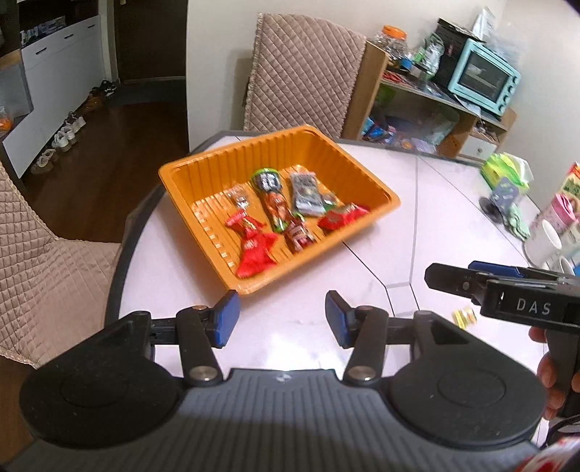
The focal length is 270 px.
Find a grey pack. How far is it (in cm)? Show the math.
Position in the image: (307, 194)
Endpoints: (292, 196), (320, 192)
Apparent size = sqrt((320 - 292)**2 + (196 - 192)**2) = 28 px
Actual size ~ 4.4 cm
Depth = focal length * actual size / apparent size = 270 * 4.4 / 28 = 42.4 cm
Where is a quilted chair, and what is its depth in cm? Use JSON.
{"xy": [305, 69], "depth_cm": 93.8}
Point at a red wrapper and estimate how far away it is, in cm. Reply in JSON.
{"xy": [254, 251], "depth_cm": 31.6}
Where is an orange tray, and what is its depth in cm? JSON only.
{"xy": [336, 162], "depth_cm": 42.5}
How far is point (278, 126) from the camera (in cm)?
111.3
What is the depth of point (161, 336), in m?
0.09
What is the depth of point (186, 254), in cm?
33.1
